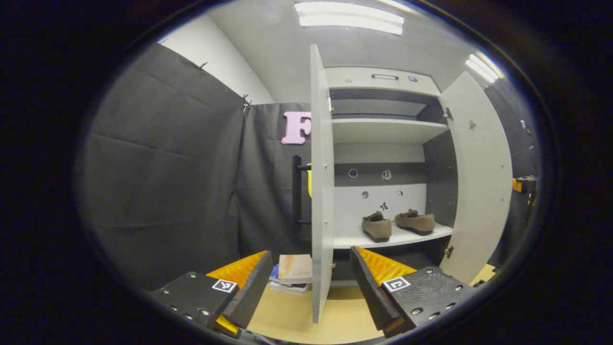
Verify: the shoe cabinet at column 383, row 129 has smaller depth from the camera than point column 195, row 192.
Yes.
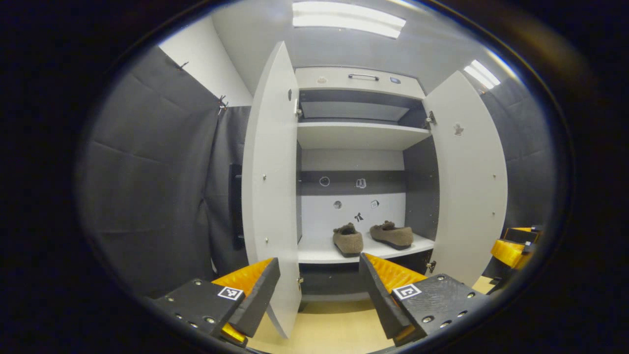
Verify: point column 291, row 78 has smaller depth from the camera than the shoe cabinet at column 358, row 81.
Yes.
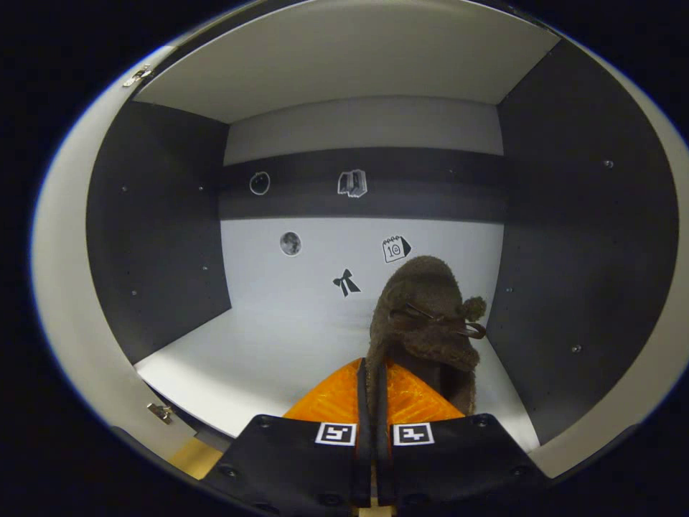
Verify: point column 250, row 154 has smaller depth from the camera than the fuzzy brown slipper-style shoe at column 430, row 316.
No.
